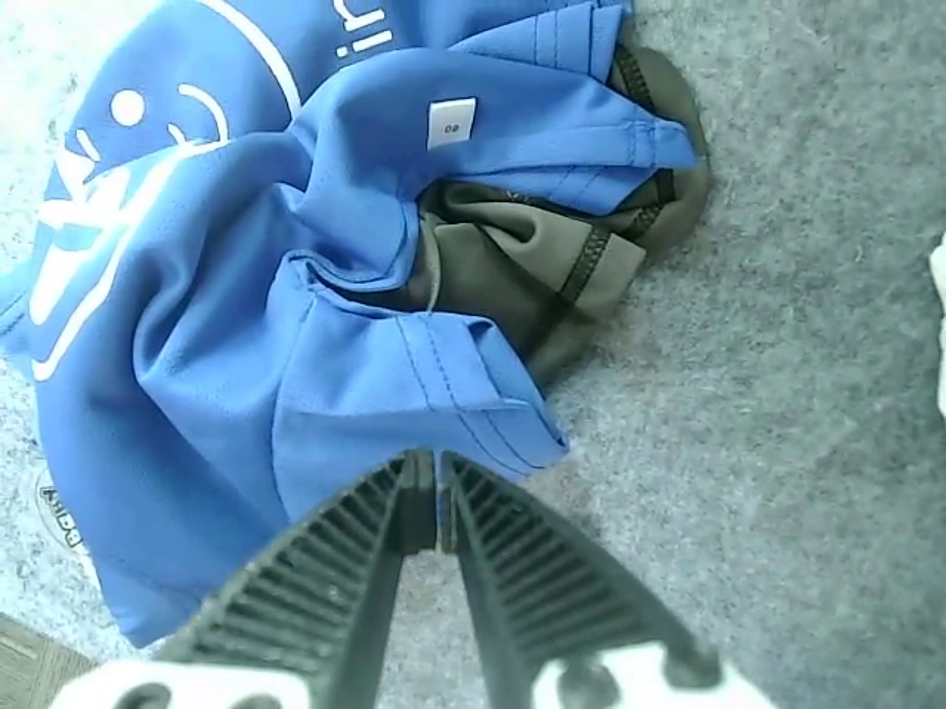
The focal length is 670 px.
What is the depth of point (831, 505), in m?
0.22
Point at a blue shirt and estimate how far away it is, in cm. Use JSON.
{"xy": [222, 296], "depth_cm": 17.9}
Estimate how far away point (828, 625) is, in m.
0.23
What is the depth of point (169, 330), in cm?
17.3
